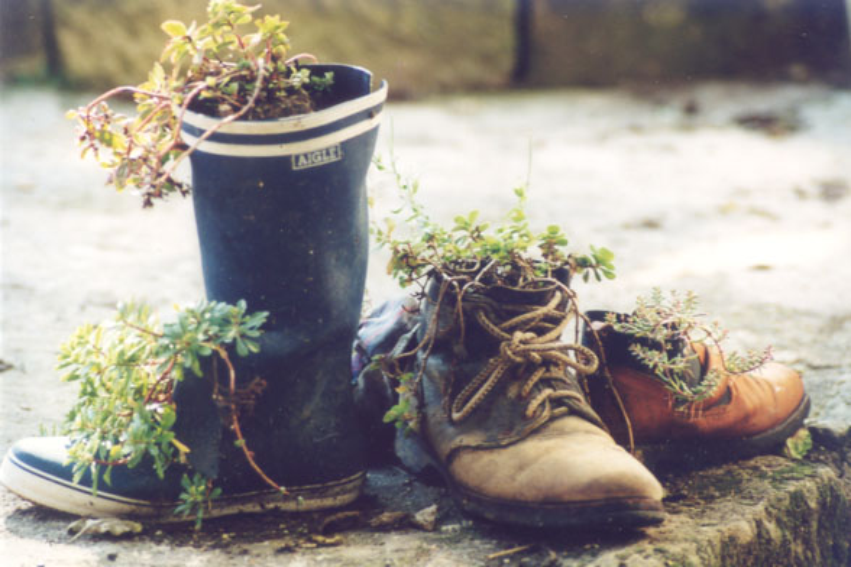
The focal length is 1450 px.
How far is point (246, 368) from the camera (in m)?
1.198
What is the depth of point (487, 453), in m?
1.169
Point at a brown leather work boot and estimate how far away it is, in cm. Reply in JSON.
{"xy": [517, 414], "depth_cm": 117.9}
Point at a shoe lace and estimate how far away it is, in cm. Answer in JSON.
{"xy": [530, 353], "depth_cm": 118.4}
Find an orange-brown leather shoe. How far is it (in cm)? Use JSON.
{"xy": [691, 424], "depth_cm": 125.4}
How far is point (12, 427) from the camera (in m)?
1.388
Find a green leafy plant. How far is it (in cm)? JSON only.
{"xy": [469, 265], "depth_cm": 123.2}
